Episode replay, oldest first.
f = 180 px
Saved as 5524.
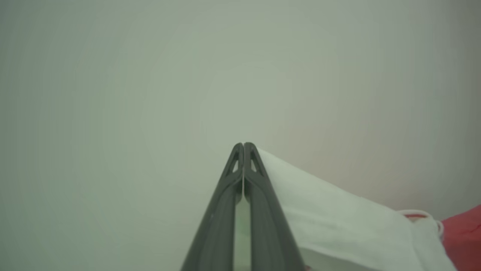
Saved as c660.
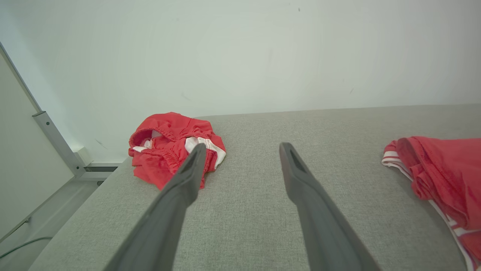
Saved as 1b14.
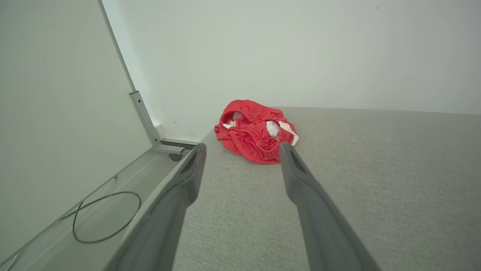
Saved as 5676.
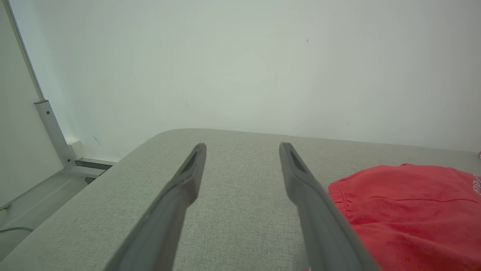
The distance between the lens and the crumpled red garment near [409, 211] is 19 cm.
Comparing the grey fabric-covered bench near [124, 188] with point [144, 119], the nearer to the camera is the grey fabric-covered bench near [124, 188].
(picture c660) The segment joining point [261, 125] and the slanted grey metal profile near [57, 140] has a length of 89 cm.
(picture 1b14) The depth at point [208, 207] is 28 cm.
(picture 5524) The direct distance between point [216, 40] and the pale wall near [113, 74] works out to 18 cm.
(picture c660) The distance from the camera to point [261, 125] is 42 cm.
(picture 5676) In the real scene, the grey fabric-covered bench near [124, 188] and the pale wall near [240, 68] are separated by 48 cm, point to point.
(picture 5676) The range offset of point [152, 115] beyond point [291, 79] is 14 cm.
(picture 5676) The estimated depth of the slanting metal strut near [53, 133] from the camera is 74 cm.
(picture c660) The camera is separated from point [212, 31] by 56 cm.
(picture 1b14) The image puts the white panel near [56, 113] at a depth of 60 cm.
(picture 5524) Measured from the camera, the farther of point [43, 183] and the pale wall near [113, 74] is the pale wall near [113, 74].
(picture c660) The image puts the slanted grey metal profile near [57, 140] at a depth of 74 cm.
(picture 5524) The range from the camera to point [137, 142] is 30 cm.
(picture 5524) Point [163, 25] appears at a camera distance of 29 cm.
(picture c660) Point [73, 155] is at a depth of 81 cm.
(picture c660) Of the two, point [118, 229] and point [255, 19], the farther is point [255, 19].
